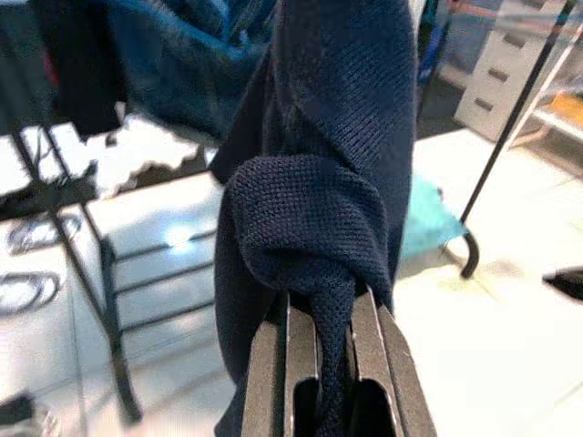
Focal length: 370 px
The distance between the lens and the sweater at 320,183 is 0.082m.
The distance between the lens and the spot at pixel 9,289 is 0.980m.
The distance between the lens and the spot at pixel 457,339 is 1.002m.
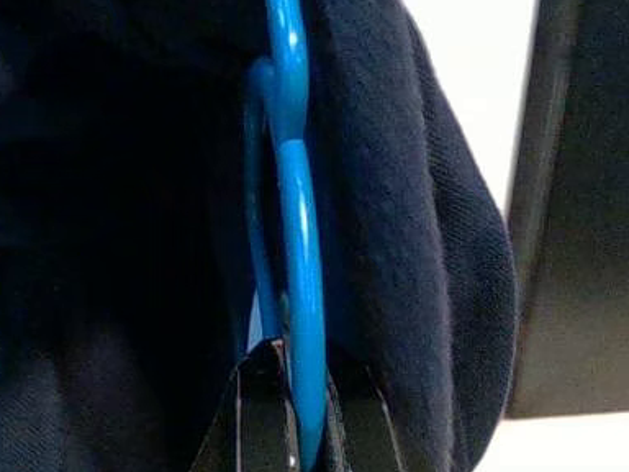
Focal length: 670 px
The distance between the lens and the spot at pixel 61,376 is 0.156m.
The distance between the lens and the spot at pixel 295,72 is 0.077m.
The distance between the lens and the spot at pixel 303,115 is 0.079m.
